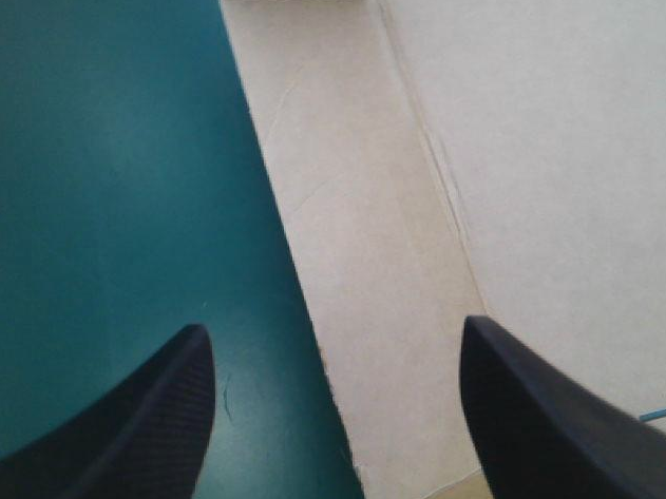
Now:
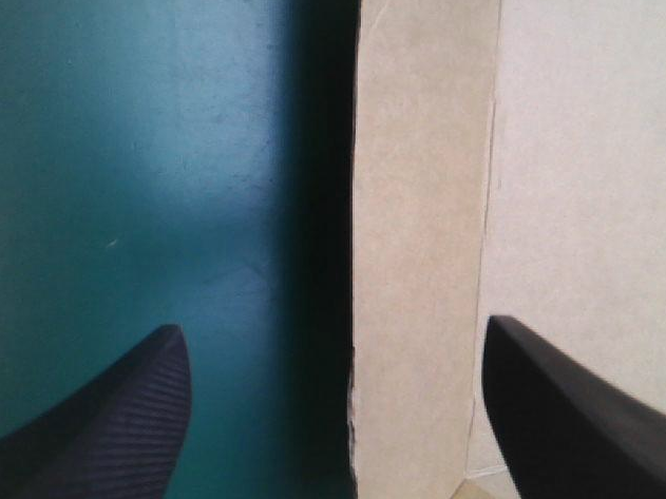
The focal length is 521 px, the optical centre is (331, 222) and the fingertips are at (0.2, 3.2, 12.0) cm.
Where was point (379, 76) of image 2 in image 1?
[284, 157]
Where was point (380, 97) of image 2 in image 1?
[289, 168]
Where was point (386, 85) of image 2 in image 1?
[293, 160]
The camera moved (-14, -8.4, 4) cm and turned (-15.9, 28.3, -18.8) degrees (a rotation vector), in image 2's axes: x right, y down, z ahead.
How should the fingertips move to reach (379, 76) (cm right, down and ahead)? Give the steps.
Same point in image 1: (284, 157)
Lens distortion: small
Corrected for the turn = (284, 157) rotated by (15.9, -28.3, 18.8) degrees = (33, -94)
Disparity in x = 33 - 379 = -346 px
Pixels from centre = 33 - 331 = -298 px
Depth = (focal length × move right - pixels from centre × move ahead) / disparity = (521 × (-14) - (-298) × 4) / (-346) = (-7294 - (-1192)) / (-346) = -6102 / (-346) = 17.6 cm
Right of the camera = (x - centre x) × depth / focal length = (379 - 331) × 17.6 / 521 = 1.6 cm
Down from the camera = (y - centre y) × depth / focal length = (76 - 222) × 17.6 / 521 = -4.9 cm
Offset = (right, down, depth) - fingertips = (1.6, -4.9, 17.6) - (0.2, 3.2, 12.0) = (1.4, -8.1, 5.6) cm
If I closed now, would that point be between the fingertips? no
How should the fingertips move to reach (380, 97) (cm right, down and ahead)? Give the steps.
Same point in image 1: (289, 168)
Lens distortion: small
Corrected for the turn = (289, 168) rotated by (15.9, -28.3, 18.8) degrees = (37, -76)
Disparity in x = 37 - 380 = -343 px
Pixels from centre = 37 - 331 = -294 px
Depth = (focal length × move right - pixels from centre × move ahead) / disparity = (521 × (-14) - (-294) × 4) / (-343) = (-7294 - (-1176)) / (-343) = -6118 / (-343) = 17.8 cm
Right of the camera = (x - centre x) × depth / focal length = (380 - 331) × 17.8 / 521 = 1.7 cm
Down from the camera = (y - centre y) × depth / focal length = (97 - 222) × 17.8 / 521 = -4.3 cm
Offset = (right, down, depth) - fingertips = (1.7, -4.3, 17.8) - (0.2, 3.2, 12.0) = (1.5, -7.5, 5.8) cm
If I closed now, would that point be between the fingertips? no
